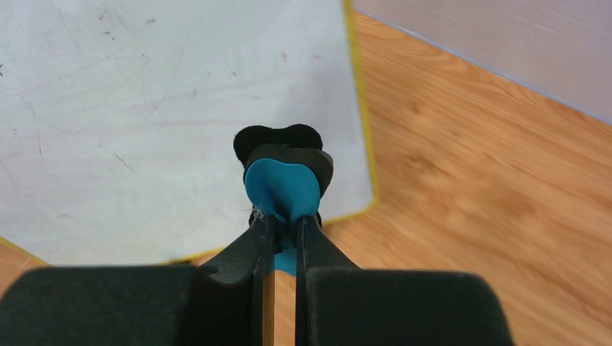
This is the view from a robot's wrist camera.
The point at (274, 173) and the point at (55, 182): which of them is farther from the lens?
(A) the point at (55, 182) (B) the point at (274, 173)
A
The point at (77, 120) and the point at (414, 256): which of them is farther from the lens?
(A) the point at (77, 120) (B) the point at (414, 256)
B
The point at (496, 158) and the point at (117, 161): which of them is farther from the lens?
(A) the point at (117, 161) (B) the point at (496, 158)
B
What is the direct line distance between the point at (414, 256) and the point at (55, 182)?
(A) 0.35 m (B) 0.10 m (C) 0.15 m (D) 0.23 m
A
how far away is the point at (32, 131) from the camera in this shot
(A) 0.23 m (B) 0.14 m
A
